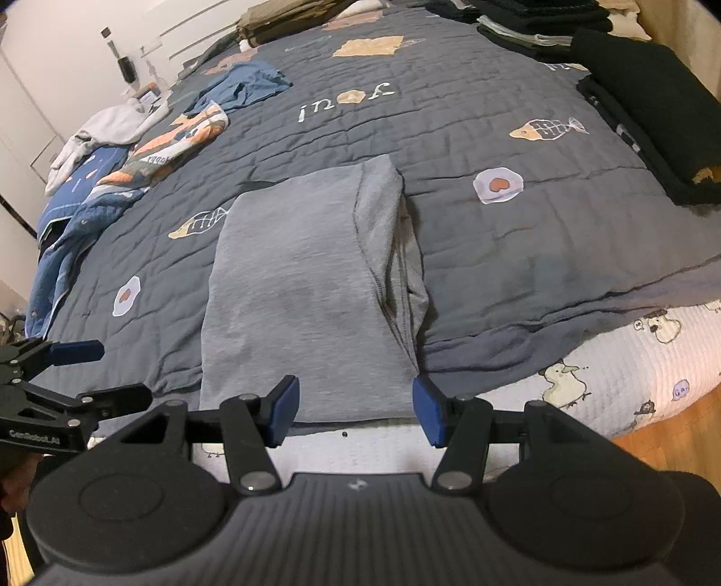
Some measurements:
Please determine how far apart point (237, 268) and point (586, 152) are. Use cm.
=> 48.8
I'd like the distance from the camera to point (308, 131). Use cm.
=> 55.1
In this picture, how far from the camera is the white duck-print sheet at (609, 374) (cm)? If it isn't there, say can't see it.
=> 24.6
